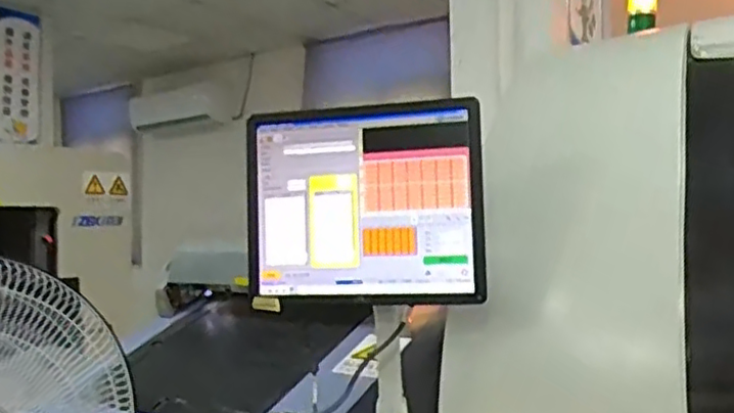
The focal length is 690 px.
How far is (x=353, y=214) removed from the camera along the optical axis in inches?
43.62

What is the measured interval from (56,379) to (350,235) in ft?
1.581

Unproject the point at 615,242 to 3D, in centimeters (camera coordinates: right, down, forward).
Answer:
(44.7, 6.5, 124.6)

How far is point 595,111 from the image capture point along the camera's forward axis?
4.205 ft

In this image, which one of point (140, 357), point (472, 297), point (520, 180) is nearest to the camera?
point (472, 297)

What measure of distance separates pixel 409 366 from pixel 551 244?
1.004 meters

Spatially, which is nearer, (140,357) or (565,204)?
(565,204)

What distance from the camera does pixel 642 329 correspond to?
1.266 meters

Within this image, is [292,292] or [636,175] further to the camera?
[636,175]

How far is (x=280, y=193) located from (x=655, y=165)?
2.196 ft

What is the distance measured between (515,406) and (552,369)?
95 mm

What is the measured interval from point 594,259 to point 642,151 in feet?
0.692

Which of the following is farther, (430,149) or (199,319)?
(199,319)

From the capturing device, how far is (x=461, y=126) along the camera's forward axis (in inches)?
42.07

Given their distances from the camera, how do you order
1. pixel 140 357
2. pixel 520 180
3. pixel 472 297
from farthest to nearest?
pixel 140 357
pixel 520 180
pixel 472 297

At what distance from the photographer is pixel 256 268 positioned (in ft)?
3.792

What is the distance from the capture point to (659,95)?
131.8 cm

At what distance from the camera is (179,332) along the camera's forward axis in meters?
2.676

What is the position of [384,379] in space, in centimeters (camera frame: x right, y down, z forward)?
(2.9, 28.3, 113.2)

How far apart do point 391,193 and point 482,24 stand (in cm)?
132.5

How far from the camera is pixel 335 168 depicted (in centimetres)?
111.8

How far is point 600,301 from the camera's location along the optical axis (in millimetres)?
1249

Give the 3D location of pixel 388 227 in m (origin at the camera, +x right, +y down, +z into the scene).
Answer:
(0.034, 0.033, 1.084)
